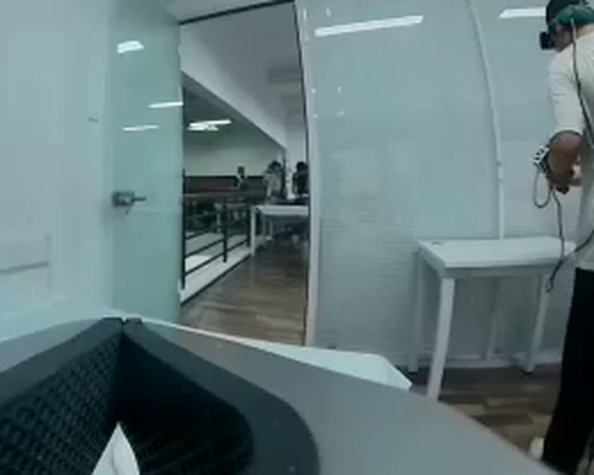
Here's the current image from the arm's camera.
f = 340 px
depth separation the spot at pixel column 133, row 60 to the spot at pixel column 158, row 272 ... 0.45 m
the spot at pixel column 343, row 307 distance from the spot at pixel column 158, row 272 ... 1.11 m
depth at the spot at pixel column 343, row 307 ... 2.24 m
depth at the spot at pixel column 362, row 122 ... 2.07 m
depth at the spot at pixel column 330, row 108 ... 2.08 m
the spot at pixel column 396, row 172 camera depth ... 2.10 m
